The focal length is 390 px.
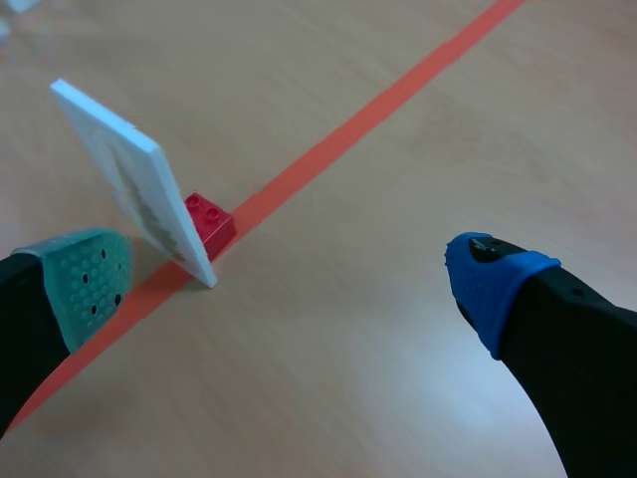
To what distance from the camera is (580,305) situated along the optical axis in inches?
2.73

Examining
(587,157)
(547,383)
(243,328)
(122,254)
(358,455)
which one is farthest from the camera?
(587,157)

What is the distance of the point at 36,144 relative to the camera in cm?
29.2

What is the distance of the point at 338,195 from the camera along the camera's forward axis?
267mm

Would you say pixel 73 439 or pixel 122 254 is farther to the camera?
pixel 73 439

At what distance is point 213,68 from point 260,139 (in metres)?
0.093

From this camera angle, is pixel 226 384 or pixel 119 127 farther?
pixel 226 384

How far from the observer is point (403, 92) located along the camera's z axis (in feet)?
1.024

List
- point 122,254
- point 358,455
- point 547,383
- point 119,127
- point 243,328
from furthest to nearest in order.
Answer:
1. point 243,328
2. point 358,455
3. point 119,127
4. point 122,254
5. point 547,383

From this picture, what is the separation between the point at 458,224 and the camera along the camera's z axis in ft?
0.835

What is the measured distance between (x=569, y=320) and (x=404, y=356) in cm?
15.4

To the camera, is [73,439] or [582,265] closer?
[73,439]

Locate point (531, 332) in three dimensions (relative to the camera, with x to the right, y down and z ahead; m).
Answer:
(0.044, 0.020, 0.082)

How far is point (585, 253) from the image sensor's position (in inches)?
9.58

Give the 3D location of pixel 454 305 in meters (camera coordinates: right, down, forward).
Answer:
(0.076, 0.040, 0.229)

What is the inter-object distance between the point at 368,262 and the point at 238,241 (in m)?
0.084

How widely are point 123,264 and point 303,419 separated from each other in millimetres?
133

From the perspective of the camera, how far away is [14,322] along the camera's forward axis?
3.24 inches

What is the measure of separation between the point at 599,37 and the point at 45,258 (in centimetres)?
43.7

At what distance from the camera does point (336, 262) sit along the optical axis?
24.3cm

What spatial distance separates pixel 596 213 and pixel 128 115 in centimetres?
34.9

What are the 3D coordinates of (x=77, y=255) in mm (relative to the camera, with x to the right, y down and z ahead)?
(-63, 5, 98)

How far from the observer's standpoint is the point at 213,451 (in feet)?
0.642
